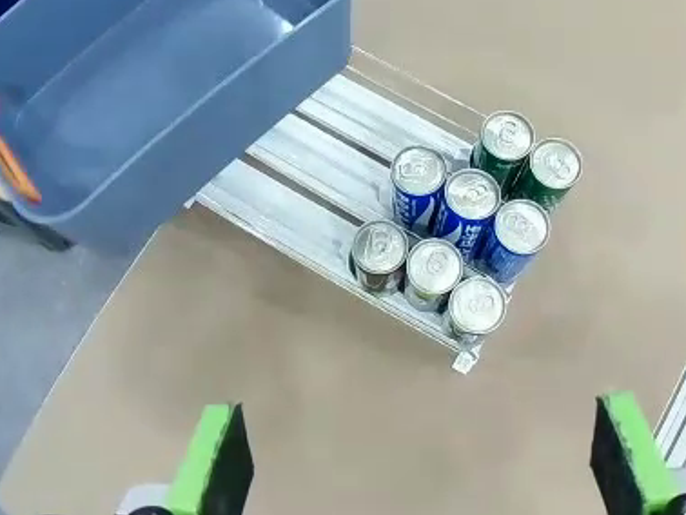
**Question:** I want to know how far point (338, 396) is from the camera.
**Answer:** 682 millimeters or so.

**Question:** distance point (509, 363) and point (58, 425)
**Answer:** Close to 514 millimeters.

**Question:** Work out how far point (338, 396) is from point (267, 323).
**Answer:** 109 millimeters or so.

**Question:** Distance of point (58, 425) from the lens?
**Answer:** Around 695 millimeters.

